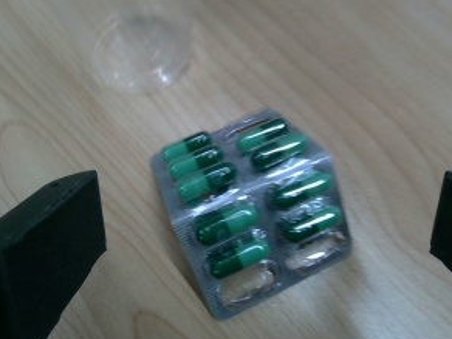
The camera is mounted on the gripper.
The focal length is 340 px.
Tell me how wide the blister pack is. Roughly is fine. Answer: 6 cm
